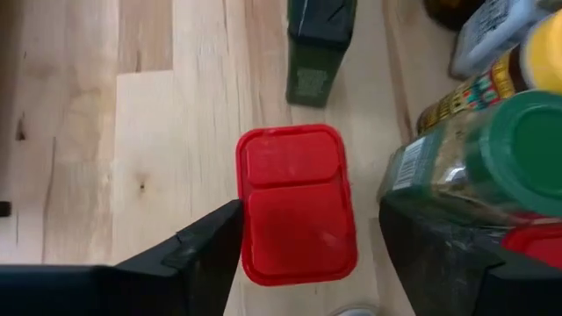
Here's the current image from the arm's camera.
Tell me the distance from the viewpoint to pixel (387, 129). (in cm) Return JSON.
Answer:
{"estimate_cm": 21.0}
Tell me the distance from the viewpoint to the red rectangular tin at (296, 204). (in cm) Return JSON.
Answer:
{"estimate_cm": 11.0}
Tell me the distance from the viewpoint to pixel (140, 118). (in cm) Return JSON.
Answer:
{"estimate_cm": 21.1}
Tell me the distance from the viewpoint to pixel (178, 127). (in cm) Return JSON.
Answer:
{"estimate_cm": 21.0}
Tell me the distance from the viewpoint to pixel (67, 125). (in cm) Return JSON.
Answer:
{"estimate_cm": 20.9}
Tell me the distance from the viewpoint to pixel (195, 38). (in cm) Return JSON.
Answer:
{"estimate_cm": 22.4}
